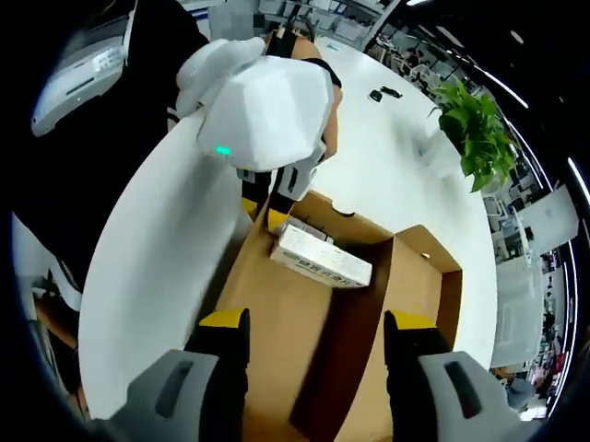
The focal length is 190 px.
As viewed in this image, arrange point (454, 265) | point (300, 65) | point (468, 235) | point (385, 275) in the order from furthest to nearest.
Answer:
point (468, 235) > point (454, 265) > point (385, 275) > point (300, 65)

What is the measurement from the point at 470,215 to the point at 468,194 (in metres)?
0.134

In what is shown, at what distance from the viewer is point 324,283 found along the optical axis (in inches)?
10.28

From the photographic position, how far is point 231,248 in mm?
243

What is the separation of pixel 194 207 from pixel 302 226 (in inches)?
6.18

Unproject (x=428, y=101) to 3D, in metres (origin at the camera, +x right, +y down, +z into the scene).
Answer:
(0.916, -0.949, 1.058)

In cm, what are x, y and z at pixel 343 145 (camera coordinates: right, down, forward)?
(7.7, -17.8, 40.2)

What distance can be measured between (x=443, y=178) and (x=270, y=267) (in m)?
0.658

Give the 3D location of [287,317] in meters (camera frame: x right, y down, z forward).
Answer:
(-0.028, 0.120, 0.231)

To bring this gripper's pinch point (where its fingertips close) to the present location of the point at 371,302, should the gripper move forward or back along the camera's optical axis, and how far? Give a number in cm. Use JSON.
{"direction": "forward", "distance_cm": 7.9}

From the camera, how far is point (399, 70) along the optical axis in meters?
2.688

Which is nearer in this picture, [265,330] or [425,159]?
[265,330]

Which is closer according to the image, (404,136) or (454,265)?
(454,265)

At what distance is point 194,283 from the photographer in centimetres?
20.8

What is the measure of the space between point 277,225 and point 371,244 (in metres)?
0.128

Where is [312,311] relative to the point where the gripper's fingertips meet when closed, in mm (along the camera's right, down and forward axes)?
(-7, 62, 117)

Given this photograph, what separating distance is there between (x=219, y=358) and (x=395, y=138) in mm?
636

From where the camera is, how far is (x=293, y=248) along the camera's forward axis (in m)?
0.201

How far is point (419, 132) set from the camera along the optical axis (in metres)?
0.638

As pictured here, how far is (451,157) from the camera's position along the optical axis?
0.432 meters

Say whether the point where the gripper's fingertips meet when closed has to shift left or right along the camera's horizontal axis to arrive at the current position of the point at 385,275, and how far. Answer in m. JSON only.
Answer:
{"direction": "right", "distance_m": 0.078}

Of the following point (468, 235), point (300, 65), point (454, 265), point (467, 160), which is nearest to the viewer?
point (300, 65)

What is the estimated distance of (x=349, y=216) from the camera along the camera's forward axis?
220 millimetres

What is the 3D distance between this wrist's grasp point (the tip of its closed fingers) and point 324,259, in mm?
84

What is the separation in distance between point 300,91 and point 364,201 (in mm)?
302

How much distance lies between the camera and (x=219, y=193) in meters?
0.263
